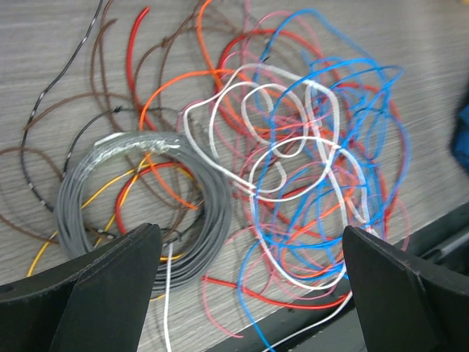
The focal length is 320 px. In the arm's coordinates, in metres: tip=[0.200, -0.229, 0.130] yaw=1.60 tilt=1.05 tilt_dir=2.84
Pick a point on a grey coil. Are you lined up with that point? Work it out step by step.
Grey coil: at (211, 201)
Spot straight below the gripper: (181, 228)
Gap right in the picture ≈ 0.020 m
Gap up in the picture ≈ 0.021 m
Picture right, in the arm's axes = (cos(yaw), sin(yaw)) = (cos(1.60), sin(1.60)) = (-0.029, 1.000)
Picture up, in the arm's axes = (-sin(yaw), cos(yaw)) = (-1.000, -0.029)
Move = gap right × picture right + gap up × picture up = 0.020 × (-0.029, 1.000) + 0.021 × (-1.000, -0.029) = (-0.022, 0.019) m
Goal = tip + move = (0.200, -0.229) + (-0.022, 0.019) = (0.178, -0.210) m
Length of the move = √((-0.022)² + 0.019²) = 0.029 m
Lined up (within 0.02 m)? 0.029 ≥ 0.02, so no
